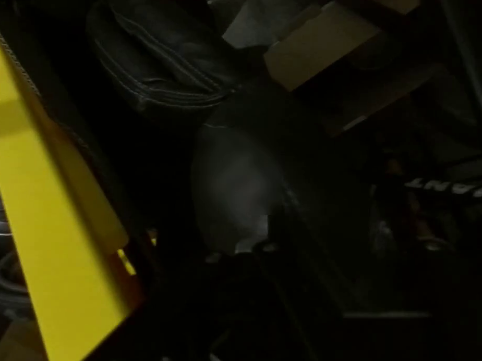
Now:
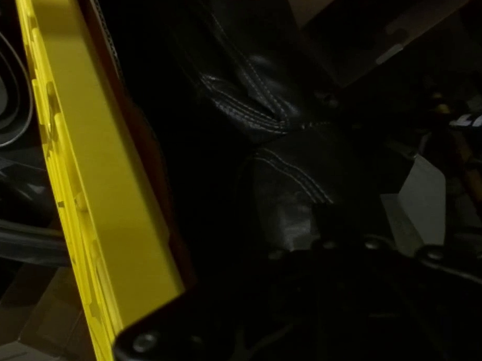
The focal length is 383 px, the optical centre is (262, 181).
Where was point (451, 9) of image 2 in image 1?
[406, 92]
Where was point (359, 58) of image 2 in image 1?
[329, 123]
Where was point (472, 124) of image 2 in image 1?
[424, 187]
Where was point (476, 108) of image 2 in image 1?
[419, 161]
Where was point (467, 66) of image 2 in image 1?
[412, 126]
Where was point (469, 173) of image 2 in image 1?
[419, 224]
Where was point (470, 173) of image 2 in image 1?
[420, 224]
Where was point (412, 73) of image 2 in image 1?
[367, 130]
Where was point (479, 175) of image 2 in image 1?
[427, 226]
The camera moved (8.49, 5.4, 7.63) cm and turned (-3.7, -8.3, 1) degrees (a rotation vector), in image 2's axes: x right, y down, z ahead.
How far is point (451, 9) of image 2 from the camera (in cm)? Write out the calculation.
In image 1: (406, 92)
Lens distortion: small
With the camera's turn undone = (406, 92) rotated by (3.7, 8.3, -1) degrees = (475, 55)
Shift in y = 55 - 9 = 46 px
Pixels from centre = 55 - 181 = -126 px
Depth = (focal length * move down - pixels from centre * move ahead) / shift = (383 * 5.4 - (-126) * 7.63) / 46 = (2068.2 - (-961.38)) / 46 = 3029.58 / 46 = 65.9 cm
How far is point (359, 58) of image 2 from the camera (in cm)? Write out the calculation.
In image 1: (329, 123)
Lens distortion: small
With the camera's turn undone = (329, 123) rotated by (3.7, 8.3, -1) degrees = (388, 93)
Shift in y = 93 - 58 = 35 px
Pixels from centre = 93 - 181 = -88 px
Depth = (focal length * move down - pixels from centre * move ahead) / shift = (383 * 5.4 - (-88) * 7.63) / 35 = (2068.2 - (-671.44)) / 35 = 2739.64 / 35 = 78.3 cm
